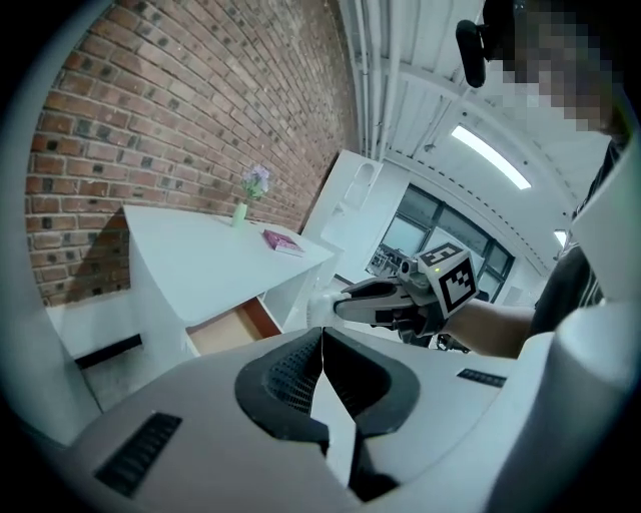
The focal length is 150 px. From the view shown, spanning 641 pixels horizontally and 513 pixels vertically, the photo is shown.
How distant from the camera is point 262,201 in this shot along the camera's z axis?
1156 mm

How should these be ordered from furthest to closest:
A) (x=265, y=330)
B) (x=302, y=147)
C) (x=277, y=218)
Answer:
(x=277, y=218)
(x=302, y=147)
(x=265, y=330)

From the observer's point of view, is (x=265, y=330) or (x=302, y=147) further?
(x=302, y=147)

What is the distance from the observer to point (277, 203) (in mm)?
1371

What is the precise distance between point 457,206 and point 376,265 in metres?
2.371

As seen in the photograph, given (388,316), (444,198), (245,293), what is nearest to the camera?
(388,316)

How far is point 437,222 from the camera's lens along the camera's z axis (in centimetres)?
296.5

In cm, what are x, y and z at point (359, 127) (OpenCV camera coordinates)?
(58.7, -203.3, 195.5)

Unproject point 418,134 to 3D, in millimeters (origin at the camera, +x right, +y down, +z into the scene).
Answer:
(1598, -2004, 1863)

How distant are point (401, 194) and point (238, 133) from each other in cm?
313.3

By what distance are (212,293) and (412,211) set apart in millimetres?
3790

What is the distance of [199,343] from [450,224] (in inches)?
170.38

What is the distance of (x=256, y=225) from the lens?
1036mm

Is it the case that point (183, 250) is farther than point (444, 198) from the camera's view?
No

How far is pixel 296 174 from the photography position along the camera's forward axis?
1.400 meters

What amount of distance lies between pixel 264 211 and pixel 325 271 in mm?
1189

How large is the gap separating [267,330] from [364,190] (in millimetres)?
1857

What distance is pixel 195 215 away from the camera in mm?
612

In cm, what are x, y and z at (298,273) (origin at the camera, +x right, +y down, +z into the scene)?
(-9.2, 7.3, 58.8)

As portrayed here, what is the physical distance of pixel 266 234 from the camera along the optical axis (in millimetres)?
839

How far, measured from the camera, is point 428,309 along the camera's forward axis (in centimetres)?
15.6

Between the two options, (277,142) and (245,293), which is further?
(277,142)

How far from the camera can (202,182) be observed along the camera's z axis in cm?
61.9
